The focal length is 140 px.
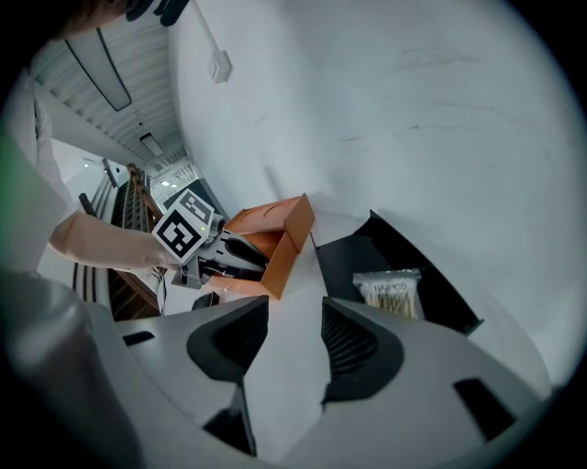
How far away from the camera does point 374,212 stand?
23.9 cm

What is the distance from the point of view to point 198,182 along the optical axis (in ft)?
1.18

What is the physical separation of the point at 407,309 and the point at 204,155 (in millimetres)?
1829

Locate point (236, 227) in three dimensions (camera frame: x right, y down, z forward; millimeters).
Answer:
(-169, -15, 382)

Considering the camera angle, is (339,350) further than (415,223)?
No

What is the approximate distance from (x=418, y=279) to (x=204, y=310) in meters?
0.21

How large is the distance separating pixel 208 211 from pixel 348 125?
0.917ft

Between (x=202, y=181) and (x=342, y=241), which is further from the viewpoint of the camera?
(x=202, y=181)

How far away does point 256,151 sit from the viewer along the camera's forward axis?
465 millimetres

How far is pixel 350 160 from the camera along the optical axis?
9.24 inches

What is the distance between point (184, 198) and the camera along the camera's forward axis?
172 mm

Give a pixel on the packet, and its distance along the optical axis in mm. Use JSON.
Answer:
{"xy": [393, 290], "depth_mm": 129}

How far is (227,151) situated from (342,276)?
840mm

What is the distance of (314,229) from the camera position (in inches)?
13.56

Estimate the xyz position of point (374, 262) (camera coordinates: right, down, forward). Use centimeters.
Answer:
(13.0, 4.8, 20.5)

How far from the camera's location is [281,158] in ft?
1.28

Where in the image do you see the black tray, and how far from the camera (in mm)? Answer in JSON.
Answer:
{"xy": [353, 256], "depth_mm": 230}

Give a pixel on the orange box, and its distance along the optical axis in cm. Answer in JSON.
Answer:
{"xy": [275, 237], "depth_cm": 31.0}

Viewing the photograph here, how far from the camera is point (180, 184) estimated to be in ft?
11.13

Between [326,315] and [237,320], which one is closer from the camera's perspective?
[237,320]
